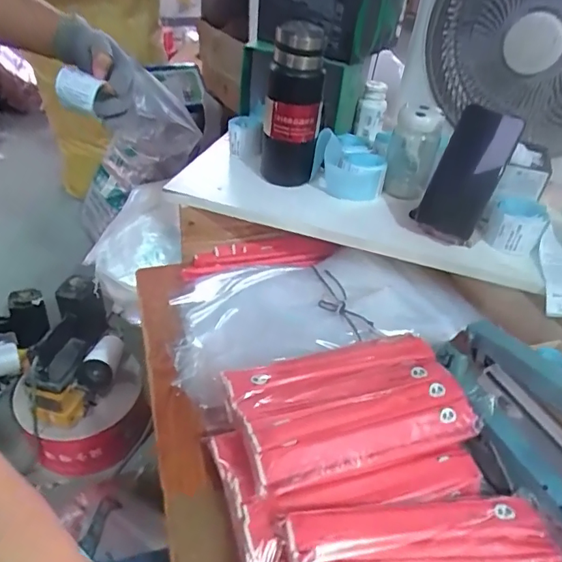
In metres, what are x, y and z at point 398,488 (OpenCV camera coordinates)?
(0.111, 0.197, 0.462)

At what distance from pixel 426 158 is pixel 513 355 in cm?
36.5

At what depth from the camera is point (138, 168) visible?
4.823 feet

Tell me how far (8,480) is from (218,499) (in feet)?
0.689

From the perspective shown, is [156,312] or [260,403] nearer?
[260,403]

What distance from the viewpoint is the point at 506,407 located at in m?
0.526

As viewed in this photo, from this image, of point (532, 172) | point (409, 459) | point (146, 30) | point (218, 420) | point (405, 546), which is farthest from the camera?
point (146, 30)

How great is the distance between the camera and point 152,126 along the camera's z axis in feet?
4.705

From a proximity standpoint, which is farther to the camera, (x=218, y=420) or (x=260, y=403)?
(x=218, y=420)

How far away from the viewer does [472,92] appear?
0.872 metres

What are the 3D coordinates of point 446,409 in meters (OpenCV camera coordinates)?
(0.172, 0.134, 0.508)

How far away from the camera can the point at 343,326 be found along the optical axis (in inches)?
24.28

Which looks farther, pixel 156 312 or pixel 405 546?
pixel 156 312

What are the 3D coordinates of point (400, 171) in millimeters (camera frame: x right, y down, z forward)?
(193, -176, 785)

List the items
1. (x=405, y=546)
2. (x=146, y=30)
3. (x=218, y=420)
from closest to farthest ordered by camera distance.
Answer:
(x=405, y=546), (x=218, y=420), (x=146, y=30)

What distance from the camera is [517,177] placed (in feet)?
2.136

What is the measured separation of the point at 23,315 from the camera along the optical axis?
43.23 inches

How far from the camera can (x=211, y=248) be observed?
0.769 m

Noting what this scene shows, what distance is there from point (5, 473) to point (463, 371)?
0.453m

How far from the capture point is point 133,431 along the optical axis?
3.091 feet

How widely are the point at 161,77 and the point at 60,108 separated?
1.139 ft

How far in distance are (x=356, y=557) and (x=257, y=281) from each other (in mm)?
380

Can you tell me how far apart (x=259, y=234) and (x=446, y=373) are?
0.366 metres
